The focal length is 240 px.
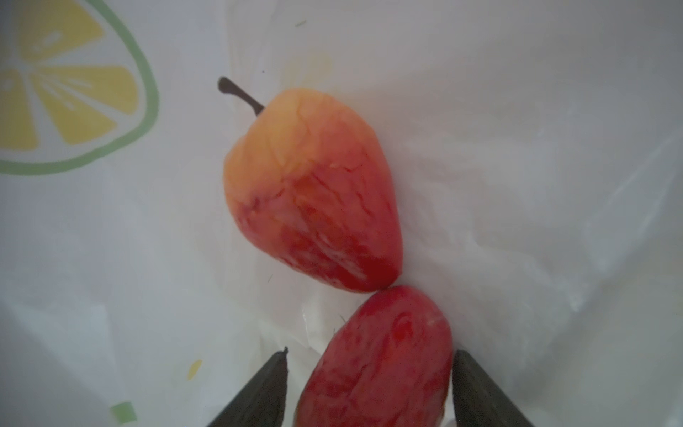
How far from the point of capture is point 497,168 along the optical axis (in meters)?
0.078

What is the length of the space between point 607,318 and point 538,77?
0.231ft

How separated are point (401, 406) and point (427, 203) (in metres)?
0.063

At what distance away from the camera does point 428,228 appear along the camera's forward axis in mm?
93

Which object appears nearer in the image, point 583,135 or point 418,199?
point 583,135

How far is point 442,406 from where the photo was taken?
0.270 ft

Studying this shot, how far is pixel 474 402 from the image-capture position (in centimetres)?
7.3

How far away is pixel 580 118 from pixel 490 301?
2.36 inches

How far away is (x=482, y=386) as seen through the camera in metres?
0.072

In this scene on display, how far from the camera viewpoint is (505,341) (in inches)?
3.43

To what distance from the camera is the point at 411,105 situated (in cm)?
8.7

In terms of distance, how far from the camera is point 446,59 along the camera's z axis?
7.9 cm

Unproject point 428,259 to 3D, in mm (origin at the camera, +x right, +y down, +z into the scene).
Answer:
(30, 16, 96)

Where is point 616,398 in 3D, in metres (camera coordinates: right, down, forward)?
(0.083, 0.053, 0.075)

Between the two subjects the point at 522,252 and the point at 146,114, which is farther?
the point at 146,114

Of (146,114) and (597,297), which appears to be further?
(146,114)

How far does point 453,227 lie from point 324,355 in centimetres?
6.4

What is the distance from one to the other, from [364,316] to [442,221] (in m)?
0.043

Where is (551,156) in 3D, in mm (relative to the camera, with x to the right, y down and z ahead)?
(59, -17, 71)

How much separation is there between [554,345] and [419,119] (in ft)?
0.281

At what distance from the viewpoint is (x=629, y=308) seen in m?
0.069
